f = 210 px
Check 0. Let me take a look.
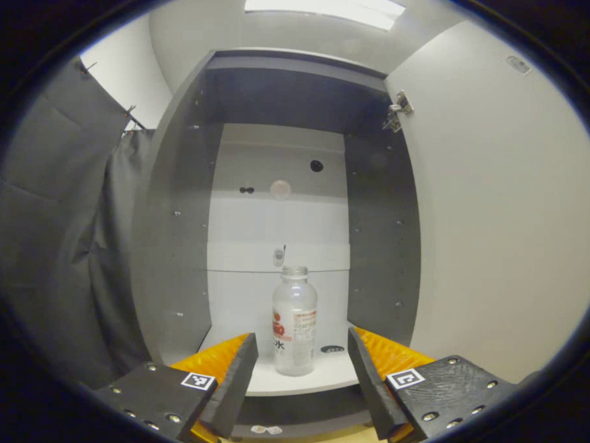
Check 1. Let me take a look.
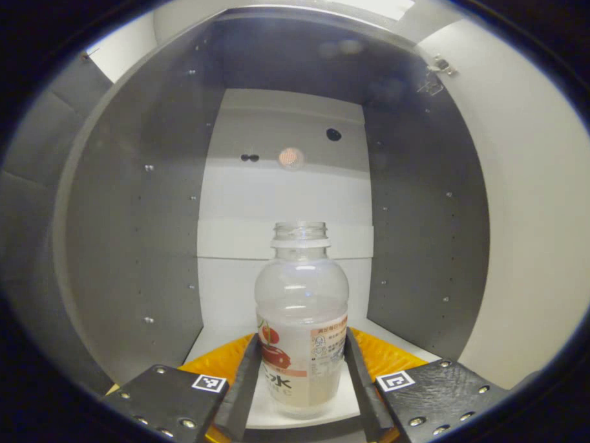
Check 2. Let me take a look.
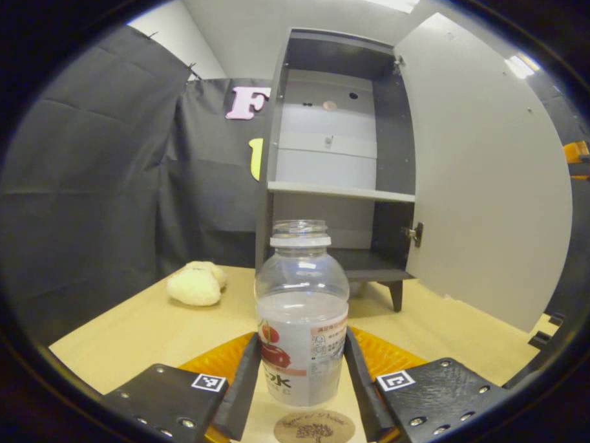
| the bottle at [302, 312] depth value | 0.10 m |
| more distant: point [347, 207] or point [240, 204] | point [240, 204] |
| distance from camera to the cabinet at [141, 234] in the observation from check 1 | 0.17 m |
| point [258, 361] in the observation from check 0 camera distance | 0.33 m |
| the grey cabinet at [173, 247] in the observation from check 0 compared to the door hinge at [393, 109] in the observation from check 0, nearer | the grey cabinet |
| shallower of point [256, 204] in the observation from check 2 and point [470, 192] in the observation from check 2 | point [470, 192] in the observation from check 2 |
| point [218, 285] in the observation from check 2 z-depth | 0.55 m |
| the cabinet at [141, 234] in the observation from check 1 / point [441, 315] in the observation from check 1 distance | 0.42 m |
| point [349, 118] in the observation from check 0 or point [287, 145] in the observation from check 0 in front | point [349, 118] in the observation from check 0 |
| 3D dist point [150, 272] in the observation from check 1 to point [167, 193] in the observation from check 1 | 0.12 m |
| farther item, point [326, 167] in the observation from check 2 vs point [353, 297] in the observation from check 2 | point [326, 167] in the observation from check 2 |
